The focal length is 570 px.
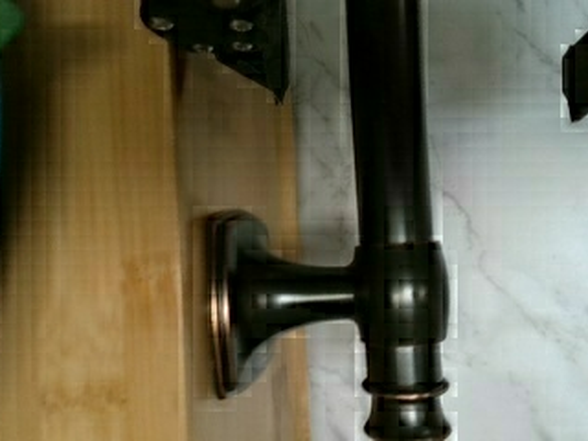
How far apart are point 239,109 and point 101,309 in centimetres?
8.4

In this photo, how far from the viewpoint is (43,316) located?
135 millimetres

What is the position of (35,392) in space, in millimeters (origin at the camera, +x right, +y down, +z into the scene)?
(-60, 40, 136)

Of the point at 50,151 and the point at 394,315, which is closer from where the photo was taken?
the point at 50,151

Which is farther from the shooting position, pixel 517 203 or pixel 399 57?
pixel 517 203

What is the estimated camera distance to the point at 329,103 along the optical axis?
25.2 cm

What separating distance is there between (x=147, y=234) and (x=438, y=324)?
82 mm

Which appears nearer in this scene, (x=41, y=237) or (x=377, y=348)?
(x=41, y=237)

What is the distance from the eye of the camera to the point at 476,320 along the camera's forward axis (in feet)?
0.78

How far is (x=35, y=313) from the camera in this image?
0.443ft

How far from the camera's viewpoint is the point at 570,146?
9.03 inches

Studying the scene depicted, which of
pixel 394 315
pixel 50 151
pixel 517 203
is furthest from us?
pixel 517 203

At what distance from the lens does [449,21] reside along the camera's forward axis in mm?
239

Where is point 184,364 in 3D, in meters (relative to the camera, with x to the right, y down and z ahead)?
(-0.025, 0.032, 0.129)

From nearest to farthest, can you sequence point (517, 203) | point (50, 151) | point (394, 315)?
point (50, 151)
point (394, 315)
point (517, 203)

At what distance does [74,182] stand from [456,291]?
0.17 m

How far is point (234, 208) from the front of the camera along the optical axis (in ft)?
0.58

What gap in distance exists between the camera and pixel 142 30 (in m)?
0.13

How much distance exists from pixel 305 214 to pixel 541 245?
0.329 ft

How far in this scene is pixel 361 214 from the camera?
162 millimetres

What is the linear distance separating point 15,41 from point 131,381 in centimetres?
8.3

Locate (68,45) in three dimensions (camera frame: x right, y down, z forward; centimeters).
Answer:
(-5.1, -4.0, 13.1)

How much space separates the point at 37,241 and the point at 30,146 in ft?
0.07
